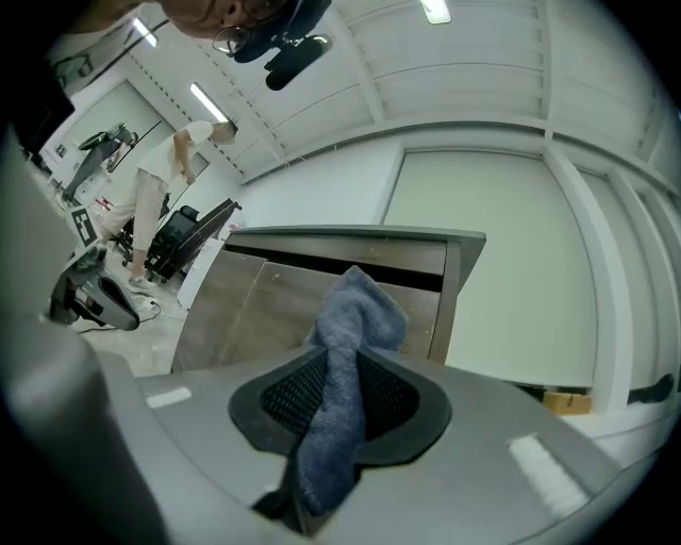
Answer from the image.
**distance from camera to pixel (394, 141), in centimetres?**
143.1 cm, roughly.

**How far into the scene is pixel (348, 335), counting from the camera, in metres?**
I'd say 0.103 m.

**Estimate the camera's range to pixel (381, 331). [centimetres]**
Somewhere near 10.4 cm.

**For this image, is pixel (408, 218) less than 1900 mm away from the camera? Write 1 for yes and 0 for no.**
1

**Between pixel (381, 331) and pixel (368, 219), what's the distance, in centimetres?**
It comes to 100.5 cm.

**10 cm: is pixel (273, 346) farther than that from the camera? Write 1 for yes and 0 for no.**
1

